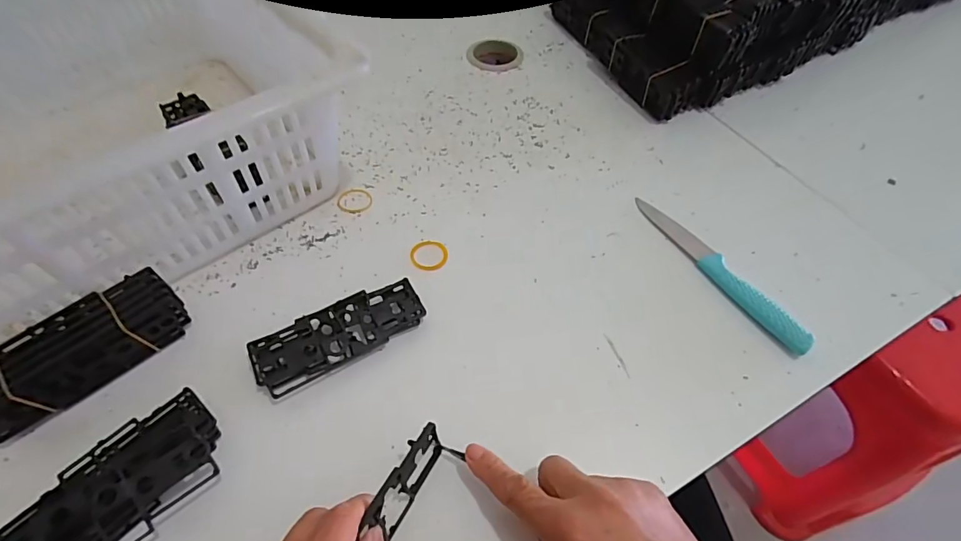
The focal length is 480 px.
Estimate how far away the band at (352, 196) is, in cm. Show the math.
Endpoints: (336, 201), (373, 201)
Physical size ≈ 3.4 cm
Size in pixels = 373 − 336 = 37 px
Depth = focal length × physical size / size in pixels = 480 × 3.4 / 37 = 44.1 cm
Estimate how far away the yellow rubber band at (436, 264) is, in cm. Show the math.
Endpoints: (409, 255), (448, 255)
Physical size ≈ 3.4 cm
Size in pixels = 448 − 409 = 39 px
Depth = focal length × physical size / size in pixels = 480 × 3.4 / 39 = 41.8 cm
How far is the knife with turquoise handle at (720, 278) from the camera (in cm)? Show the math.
Endpoints: (635, 197), (810, 350)
Physical size ≈ 19.5 cm
Size in pixels = √((810 − 635)² + (350 − 197)²) = 232 px
Depth = focal length × physical size / size in pixels = 480 × 19.5 / 232 = 40.3 cm
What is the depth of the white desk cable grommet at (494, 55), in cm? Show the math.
Endpoints: (466, 55), (523, 55)
Physical size ≈ 7.1 cm
Size in pixels = 523 − 466 = 57 px
Depth = focal length × physical size / size in pixels = 480 × 7.1 / 57 = 59.8 cm
